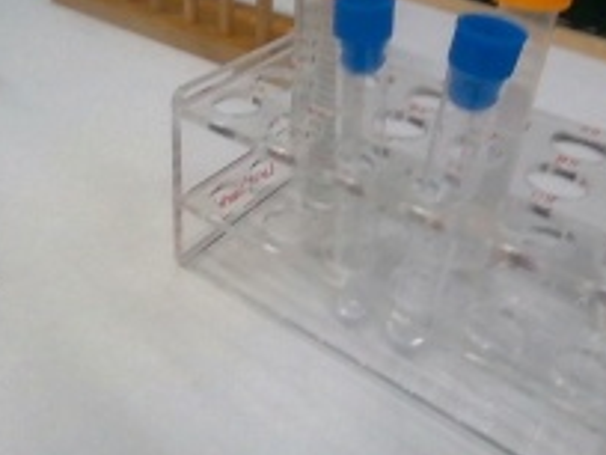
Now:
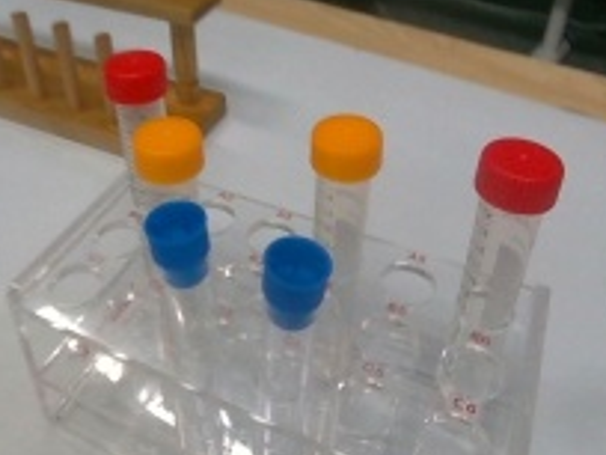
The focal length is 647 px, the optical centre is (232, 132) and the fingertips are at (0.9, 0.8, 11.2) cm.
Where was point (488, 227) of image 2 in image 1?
out of view
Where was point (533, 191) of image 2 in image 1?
out of view
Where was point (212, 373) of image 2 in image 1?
[374, 171]
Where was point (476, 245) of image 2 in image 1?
out of view
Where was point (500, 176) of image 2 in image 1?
out of view
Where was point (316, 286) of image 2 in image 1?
[512, 45]
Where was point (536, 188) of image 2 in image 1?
out of view
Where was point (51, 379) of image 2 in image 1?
[195, 204]
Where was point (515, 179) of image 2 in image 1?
out of view
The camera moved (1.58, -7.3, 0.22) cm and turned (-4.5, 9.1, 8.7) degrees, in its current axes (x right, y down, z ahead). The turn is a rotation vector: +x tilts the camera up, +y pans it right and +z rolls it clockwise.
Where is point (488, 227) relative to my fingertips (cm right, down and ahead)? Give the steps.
Same point in image 1: out of view, so can't triangulate
Estimated depth ~ 17.3 cm
Right of the camera = (x - centre x) * depth / focal length = (488 - 232) * 17.3 / 647 = 6.8 cm
Down from the camera = (y - centre y) * depth / focal length = (227 - 132) * 17.3 / 647 = 2.5 cm
Offset = (right, down, depth) - fingertips = (6.8, 2.5, 17.3) - (0.9, 0.8, 11.2) = (5.9, 1.7, 6.1) cm
Between the fingers? no
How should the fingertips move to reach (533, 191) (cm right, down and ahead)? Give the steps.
Same point in image 1: out of view, so can't triangulate
Estimated depth ~ 16.0 cm
Right of the camera = (x - centre x) * depth / focal length = (533 - 232) * 16.0 / 647 = 7.4 cm
Down from the camera = (y - centre y) * depth / focal length = (191 - 132) * 16.0 / 647 = 1.5 cm
Offset = (right, down, depth) - fingertips = (7.4, 1.5, 16.0) - (0.9, 0.8, 11.2) = (6.5, 0.7, 4.8) cm
Between the fingers? no
